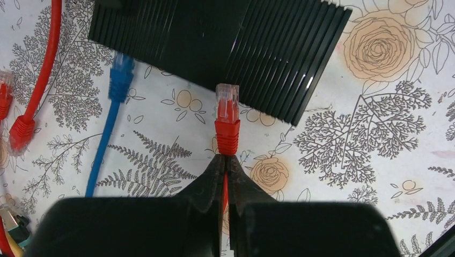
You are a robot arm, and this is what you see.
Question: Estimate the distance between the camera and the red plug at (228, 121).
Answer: 13.1 cm, roughly.

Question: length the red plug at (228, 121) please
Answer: About 4.3 cm.

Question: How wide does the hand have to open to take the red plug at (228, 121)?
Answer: 1.3 cm

